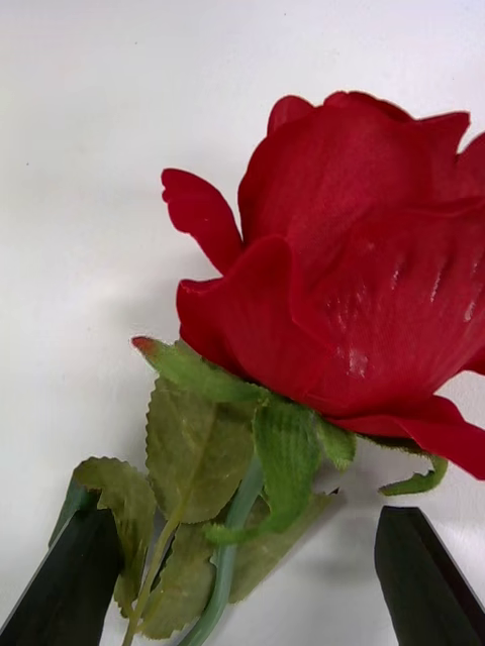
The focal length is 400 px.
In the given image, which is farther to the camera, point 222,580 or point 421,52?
point 421,52

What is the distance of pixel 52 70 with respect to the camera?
17.4cm

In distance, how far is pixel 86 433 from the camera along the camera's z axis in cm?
12.4

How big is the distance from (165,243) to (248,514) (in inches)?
3.56

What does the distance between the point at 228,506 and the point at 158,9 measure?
0.667 feet

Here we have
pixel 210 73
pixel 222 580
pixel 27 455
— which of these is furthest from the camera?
pixel 210 73

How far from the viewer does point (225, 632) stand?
0.337 feet

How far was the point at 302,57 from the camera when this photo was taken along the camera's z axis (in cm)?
15.3

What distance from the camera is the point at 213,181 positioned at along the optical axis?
0.470ft

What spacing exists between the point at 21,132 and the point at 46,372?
10.7cm

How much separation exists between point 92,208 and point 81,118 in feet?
0.148

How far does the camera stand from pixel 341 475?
0.358 feet

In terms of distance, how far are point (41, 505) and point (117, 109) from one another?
15.0 cm

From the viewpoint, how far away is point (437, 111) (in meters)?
0.137

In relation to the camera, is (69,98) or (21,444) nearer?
(21,444)

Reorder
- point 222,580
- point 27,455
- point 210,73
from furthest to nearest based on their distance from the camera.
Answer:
point 210,73 > point 27,455 > point 222,580

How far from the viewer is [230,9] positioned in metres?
0.167

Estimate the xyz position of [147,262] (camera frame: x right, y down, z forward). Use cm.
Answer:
(-3.1, -2.1, 13.8)

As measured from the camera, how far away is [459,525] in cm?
10.1

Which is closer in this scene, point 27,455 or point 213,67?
point 27,455

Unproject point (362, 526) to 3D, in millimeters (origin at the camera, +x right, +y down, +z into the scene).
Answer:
(33, 54, 105)

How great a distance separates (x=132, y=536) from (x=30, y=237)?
113mm

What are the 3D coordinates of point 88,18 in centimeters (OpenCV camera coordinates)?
(-6.8, -14.1, 18.0)
